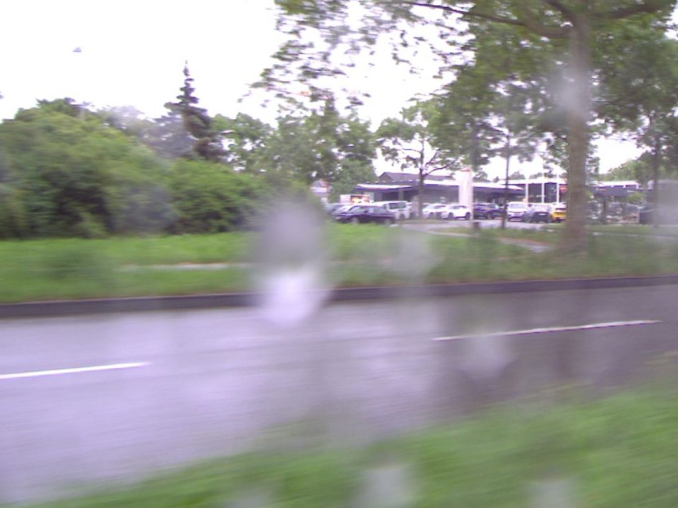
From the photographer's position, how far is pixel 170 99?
46.1 meters

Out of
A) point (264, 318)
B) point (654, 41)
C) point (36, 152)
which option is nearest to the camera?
point (264, 318)

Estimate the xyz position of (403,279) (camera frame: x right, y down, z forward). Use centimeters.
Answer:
(99, 38, 1046)

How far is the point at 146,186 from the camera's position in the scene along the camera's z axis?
83.8 ft

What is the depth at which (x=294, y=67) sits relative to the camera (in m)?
17.8

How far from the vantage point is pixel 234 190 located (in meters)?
27.8

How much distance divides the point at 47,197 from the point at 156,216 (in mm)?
3987

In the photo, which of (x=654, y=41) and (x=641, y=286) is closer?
(x=641, y=286)

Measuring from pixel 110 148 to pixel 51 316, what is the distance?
724 inches

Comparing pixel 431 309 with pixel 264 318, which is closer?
pixel 264 318

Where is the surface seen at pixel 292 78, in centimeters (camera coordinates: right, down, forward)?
(-110, -417, 1738)

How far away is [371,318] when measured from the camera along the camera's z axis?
423 inches

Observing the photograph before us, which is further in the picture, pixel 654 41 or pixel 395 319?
pixel 654 41

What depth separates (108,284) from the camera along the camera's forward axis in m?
9.29

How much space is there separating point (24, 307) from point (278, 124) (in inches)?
1872

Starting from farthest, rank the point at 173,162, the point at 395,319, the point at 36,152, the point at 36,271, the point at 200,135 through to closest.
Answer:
the point at 200,135 > the point at 173,162 > the point at 36,152 > the point at 395,319 > the point at 36,271

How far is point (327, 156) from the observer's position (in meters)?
51.2

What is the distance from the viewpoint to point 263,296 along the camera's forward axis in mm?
9782

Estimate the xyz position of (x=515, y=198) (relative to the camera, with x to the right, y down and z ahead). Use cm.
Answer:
(1657, -495, 6352)

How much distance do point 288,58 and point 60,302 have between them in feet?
31.6

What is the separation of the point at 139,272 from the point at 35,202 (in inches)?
552

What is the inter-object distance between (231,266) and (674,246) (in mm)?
10165

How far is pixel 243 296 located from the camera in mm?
9722
